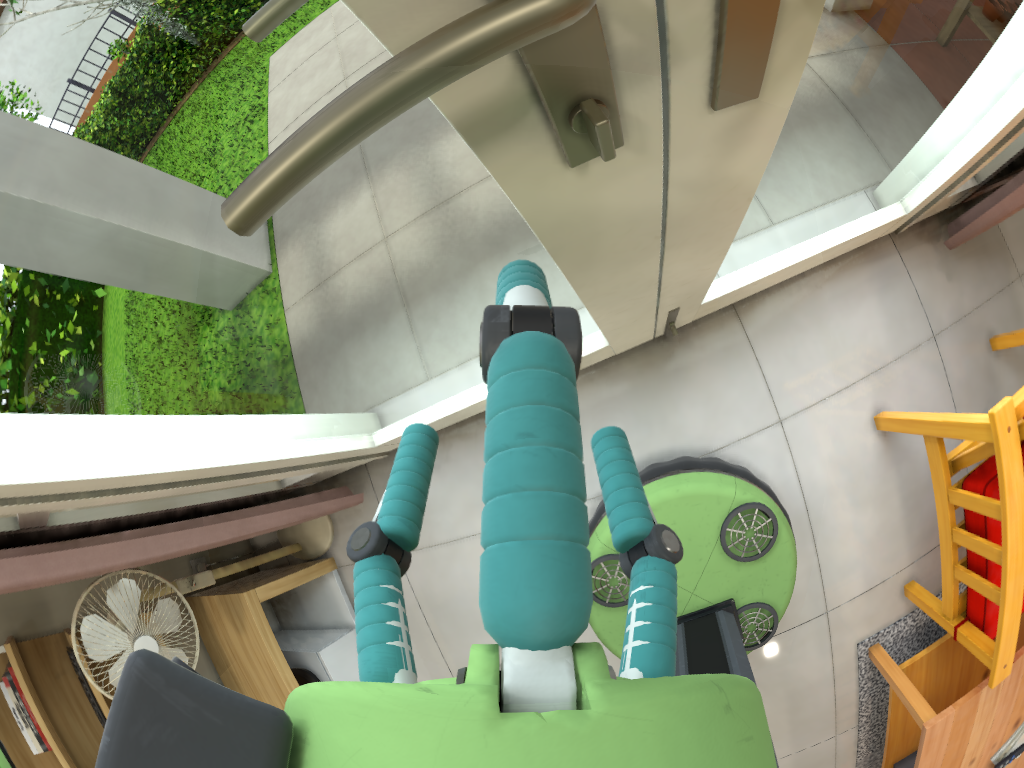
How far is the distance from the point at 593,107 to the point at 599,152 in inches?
1.14

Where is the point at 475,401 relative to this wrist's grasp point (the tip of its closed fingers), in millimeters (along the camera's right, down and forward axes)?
(-92, 35, 872)

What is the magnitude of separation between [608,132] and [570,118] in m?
0.024

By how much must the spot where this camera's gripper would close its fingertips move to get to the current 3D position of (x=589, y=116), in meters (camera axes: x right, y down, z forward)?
(0.034, -0.133, 0.028)

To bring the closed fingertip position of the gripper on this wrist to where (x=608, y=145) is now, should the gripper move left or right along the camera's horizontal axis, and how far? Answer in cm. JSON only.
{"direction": "right", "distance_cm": 4.6}

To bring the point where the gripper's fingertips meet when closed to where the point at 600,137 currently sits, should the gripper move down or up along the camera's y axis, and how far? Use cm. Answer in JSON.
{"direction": "up", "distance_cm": 12.6}

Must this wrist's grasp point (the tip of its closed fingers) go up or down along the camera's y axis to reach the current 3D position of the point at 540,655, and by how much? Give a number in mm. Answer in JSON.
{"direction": "down", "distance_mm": 21}

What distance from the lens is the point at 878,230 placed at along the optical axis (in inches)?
28.28

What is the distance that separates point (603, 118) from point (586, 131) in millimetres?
30

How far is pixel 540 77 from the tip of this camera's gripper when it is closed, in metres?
0.145

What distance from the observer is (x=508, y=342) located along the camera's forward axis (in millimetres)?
61

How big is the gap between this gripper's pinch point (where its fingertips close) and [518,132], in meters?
0.150

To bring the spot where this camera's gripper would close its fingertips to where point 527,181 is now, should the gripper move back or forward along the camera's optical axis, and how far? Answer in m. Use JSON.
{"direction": "forward", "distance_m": 0.101}

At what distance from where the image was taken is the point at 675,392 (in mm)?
1032

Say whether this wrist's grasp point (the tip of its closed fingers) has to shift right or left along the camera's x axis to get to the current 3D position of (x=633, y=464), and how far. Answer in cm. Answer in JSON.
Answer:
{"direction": "right", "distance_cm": 3.9}

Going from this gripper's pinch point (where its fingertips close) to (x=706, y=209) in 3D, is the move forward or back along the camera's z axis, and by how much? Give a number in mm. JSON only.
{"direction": "forward", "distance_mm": 221}

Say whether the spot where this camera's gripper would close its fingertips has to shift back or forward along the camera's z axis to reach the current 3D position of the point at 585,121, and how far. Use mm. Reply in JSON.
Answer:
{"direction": "forward", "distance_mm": 40}

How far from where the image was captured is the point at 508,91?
0.507ft

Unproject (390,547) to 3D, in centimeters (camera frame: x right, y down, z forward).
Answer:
(-3.5, 4.7, 10.7)

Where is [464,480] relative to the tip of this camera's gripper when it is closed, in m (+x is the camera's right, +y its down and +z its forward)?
(-0.147, 0.287, 1.086)
